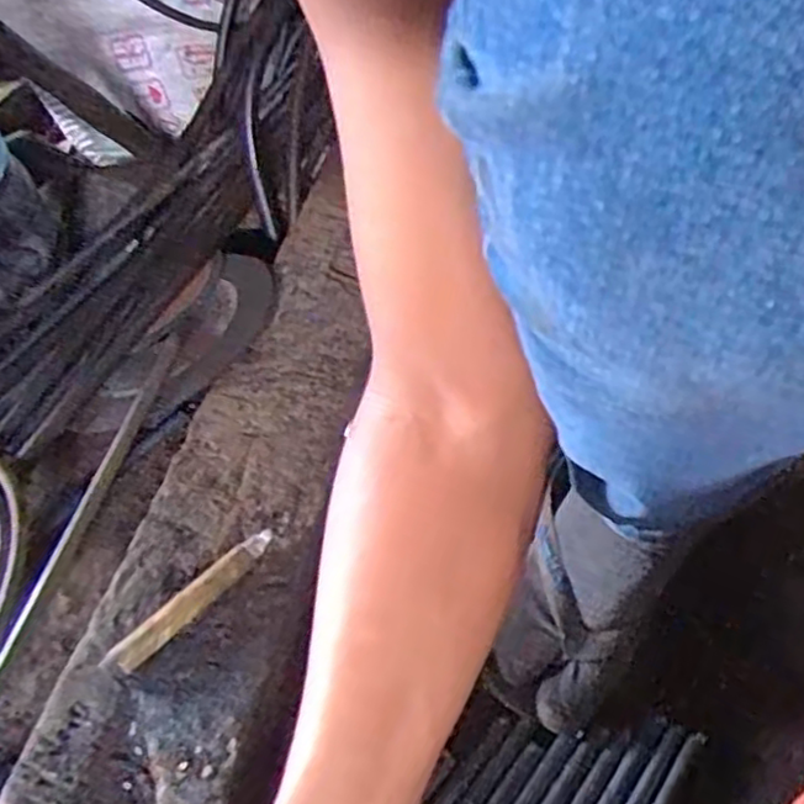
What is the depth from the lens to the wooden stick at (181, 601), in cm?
47.7
